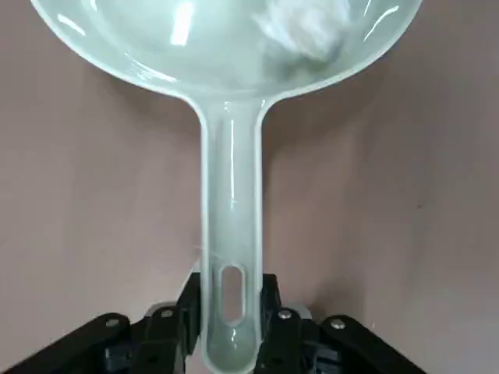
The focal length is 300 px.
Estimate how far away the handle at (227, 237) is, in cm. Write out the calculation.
Physical size ≈ 2.8 cm
Edge pixels: (203, 237), (261, 237)
Size in pixels = 261 − 203 = 58 px
Depth = focal length × physical size ÷ size in pixels = 300 × 2.8 ÷ 58 = 14.5 cm
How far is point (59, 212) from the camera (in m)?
0.215
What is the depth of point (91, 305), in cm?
22.5
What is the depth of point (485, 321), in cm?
23.7
